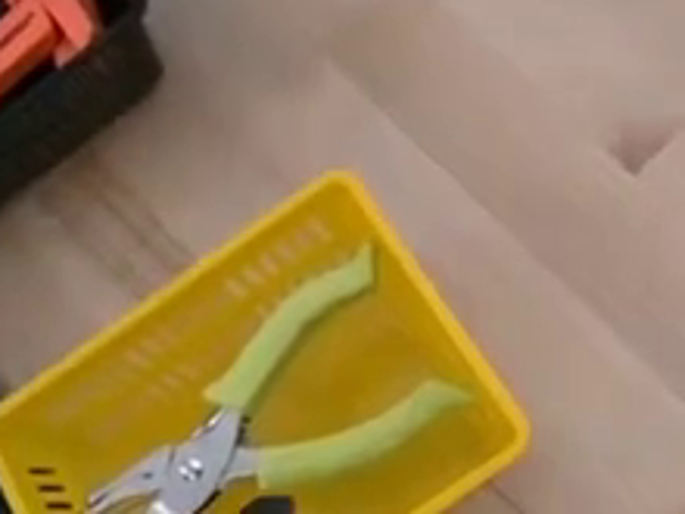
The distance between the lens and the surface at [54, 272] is 42 cm.
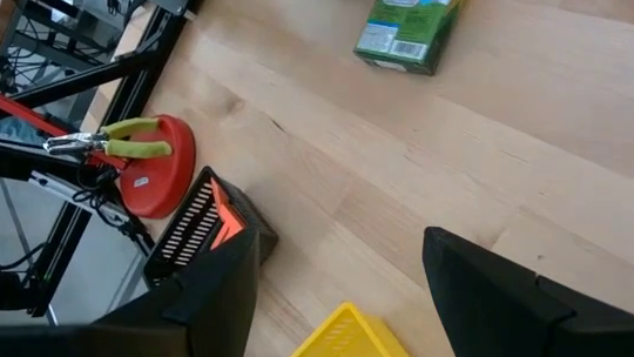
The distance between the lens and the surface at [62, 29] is 259 cm.
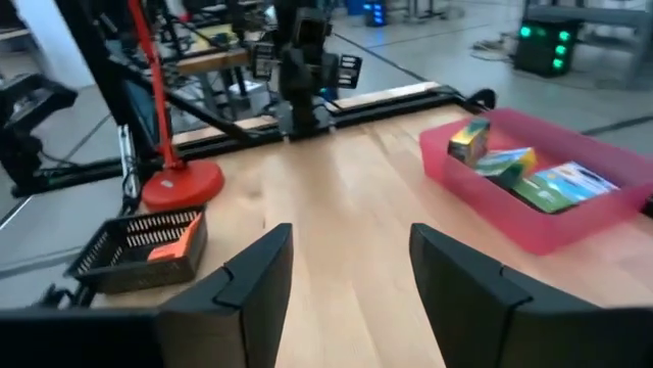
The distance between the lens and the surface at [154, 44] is 65 cm.
